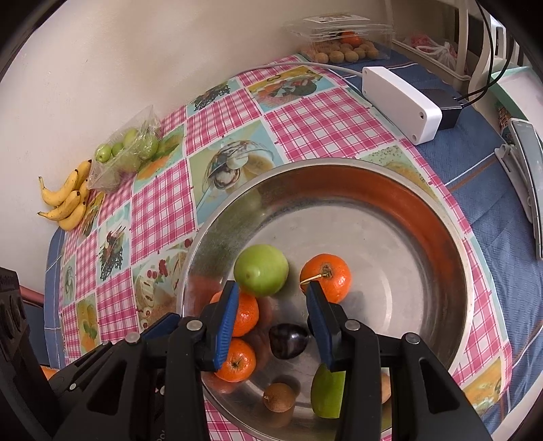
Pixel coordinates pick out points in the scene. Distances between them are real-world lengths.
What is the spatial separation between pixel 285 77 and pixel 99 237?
43.4 cm

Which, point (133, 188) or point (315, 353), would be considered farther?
point (133, 188)

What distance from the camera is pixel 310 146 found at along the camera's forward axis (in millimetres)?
209

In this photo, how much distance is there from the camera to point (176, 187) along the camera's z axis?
0.253 meters

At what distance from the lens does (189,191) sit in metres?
0.242

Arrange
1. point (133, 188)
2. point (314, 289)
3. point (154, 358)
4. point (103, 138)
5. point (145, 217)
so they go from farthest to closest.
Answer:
point (103, 138)
point (133, 188)
point (145, 217)
point (314, 289)
point (154, 358)

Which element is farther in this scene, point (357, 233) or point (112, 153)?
point (112, 153)

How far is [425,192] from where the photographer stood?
0.121 m

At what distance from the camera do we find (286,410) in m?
0.122

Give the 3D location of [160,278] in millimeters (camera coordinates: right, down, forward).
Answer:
(-127, 52, 211)

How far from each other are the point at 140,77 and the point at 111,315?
1.422ft

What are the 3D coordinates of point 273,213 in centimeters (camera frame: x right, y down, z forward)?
(0.3, -1.8, 18.6)

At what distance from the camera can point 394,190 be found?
0.138 m

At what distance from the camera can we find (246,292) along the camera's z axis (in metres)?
0.140

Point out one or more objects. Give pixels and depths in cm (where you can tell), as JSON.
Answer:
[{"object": "steel bowl", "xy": [451, 237]}, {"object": "green apple", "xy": [260, 274], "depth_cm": 13.1}, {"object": "tangerine", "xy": [325, 276], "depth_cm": 12.8}]

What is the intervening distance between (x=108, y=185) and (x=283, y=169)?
0.341m

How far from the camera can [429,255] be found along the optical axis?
12.6cm

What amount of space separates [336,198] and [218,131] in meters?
0.196
